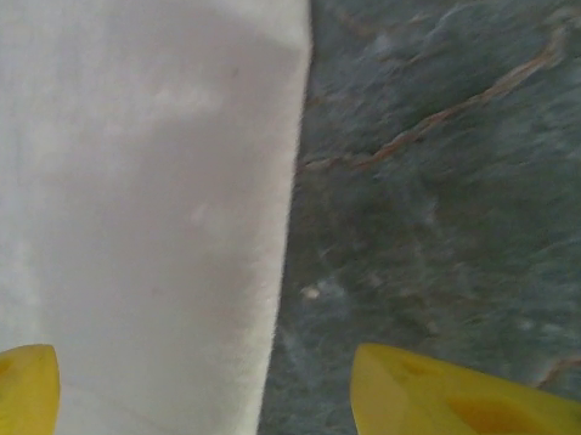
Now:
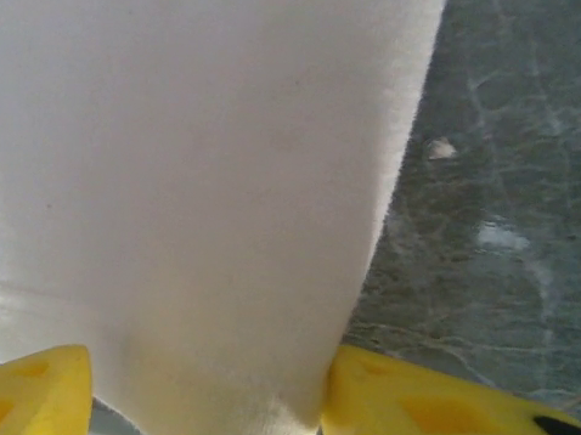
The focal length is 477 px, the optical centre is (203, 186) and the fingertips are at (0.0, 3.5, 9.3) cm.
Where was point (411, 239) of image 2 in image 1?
[301, 353]
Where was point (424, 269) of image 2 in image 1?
[313, 374]
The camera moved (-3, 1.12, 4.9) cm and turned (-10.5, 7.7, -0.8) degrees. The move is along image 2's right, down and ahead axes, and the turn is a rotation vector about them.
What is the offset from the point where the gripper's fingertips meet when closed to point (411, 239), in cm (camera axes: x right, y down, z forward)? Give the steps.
Match in image 1: (301, 353)
Lens distortion: small
Without the rotation = (301, 353) rotated by (10.5, -7.7, 0.8) degrees = (231, 259)
Disparity in x = 231 - 411 = -180 px
Pixels from centre = 231 - 203 = 28 px
Depth = (focal length * move right - pixels from centre * move ahead) / disparity = (477 * (-3) - 28 * 4.9) / (-180) = (-1431 - 137.2) / (-180) = -1568.2 / (-180) = 8.7 cm
Right of the camera = (x - centre x) * depth / focal length = (411 - 203) * 8.7 / 477 = 3.8 cm
Down from the camera = (y - centre y) * depth / focal length = (239 - 186) * 8.7 / 477 = 1.0 cm
Offset = (right, down, depth) - fingertips = (3.8, 1.0, 8.7) - (0.0, 3.5, 9.3) = (3.8, -2.5, -0.6) cm
Is that point where the fingertips would close? no
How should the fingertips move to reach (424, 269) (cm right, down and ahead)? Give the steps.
Match in image 1: (313, 374)
Lens distortion: small
Without the rotation = (313, 374) rotated by (10.5, -7.7, 0.8) degrees = (241, 277)
Disparity in x = 241 - 424 = -183 px
Pixels from centre = 241 - 203 = 38 px
Depth = (focal length * move right - pixels from centre * move ahead) / disparity = (477 * (-3) - 38 * 4.9) / (-183) = (-1431 - 186.2) / (-183) = -1617.2 / (-183) = 8.8 cm
Right of the camera = (x - centre x) * depth / focal length = (424 - 203) * 8.8 / 477 = 4.1 cm
Down from the camera = (y - centre y) * depth / focal length = (269 - 186) * 8.8 / 477 = 1.5 cm
Offset = (right, down, depth) - fingertips = (4.1, 1.5, 8.8) - (0.0, 3.5, 9.3) = (4.1, -2.0, -0.5) cm
Is that point where the fingertips would close? no
